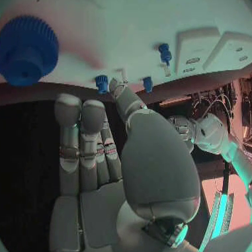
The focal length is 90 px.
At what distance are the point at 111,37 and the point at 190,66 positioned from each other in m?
0.146

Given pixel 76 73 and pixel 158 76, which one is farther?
pixel 158 76

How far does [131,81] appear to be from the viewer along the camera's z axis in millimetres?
191

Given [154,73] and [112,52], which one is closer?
[112,52]

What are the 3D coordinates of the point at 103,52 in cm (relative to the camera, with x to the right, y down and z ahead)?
(-2.6, -6.8, 8.9)

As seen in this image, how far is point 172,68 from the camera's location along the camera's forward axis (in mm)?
148

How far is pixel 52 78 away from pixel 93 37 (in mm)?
83

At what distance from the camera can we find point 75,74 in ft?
0.365

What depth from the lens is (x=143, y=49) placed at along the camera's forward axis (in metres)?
0.095

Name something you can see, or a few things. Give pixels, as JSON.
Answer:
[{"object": "blue toothed gear", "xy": [26, 49]}]

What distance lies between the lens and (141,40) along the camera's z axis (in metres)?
0.081

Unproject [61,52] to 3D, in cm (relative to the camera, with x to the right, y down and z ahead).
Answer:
(-6.6, -6.1, 6.5)

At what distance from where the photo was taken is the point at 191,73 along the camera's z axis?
16.3 centimetres

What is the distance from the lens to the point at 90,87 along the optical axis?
0.165 metres

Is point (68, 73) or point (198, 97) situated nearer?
point (68, 73)

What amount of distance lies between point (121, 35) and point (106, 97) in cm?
22.2

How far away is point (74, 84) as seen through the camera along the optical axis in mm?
139
